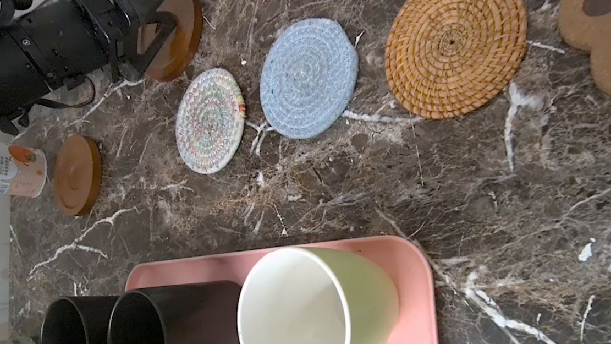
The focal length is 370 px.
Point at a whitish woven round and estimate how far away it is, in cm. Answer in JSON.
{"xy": [310, 63], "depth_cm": 34.0}
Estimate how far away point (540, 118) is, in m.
0.252
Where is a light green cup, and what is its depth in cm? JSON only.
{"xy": [317, 300], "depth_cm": 27.5}
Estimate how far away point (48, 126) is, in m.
0.599
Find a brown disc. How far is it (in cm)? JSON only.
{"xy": [456, 45], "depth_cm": 27.7}
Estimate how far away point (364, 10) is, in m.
0.322
